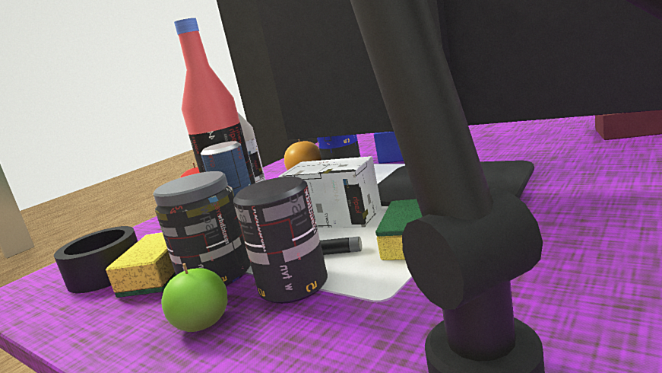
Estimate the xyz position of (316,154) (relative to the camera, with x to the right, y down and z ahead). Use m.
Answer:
(-0.027, -0.060, 0.858)

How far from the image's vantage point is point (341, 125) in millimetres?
738

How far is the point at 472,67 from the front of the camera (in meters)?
0.603

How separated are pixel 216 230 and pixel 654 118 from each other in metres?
0.680

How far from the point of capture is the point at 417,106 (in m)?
0.256

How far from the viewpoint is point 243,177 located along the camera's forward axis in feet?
1.977

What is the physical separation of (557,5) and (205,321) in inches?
20.22

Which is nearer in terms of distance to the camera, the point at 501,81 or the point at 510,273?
the point at 510,273

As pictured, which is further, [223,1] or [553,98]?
[223,1]

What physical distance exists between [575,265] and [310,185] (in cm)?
32.2

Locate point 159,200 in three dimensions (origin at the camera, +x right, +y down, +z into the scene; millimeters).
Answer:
(-181, 15, 486)

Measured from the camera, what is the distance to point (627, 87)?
0.523 metres

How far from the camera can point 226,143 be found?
0.612 meters

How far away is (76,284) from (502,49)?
610 millimetres

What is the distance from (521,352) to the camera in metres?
0.277

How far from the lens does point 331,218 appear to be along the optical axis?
0.612m

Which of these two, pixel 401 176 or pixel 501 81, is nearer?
pixel 501 81
